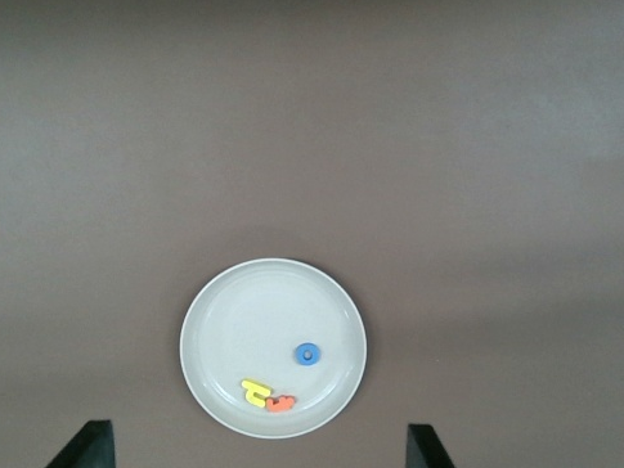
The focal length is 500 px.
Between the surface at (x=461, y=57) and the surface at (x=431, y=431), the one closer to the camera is the surface at (x=431, y=431).
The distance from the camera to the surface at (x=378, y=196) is 53.6 cm.
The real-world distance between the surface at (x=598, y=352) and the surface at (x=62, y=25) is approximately 67.6 cm.
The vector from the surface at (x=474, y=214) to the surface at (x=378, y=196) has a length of 10.5 cm.
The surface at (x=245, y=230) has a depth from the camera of 53.4 cm.
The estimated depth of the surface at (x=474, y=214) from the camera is 54.1 cm.
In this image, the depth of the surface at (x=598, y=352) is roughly 55.6 cm.
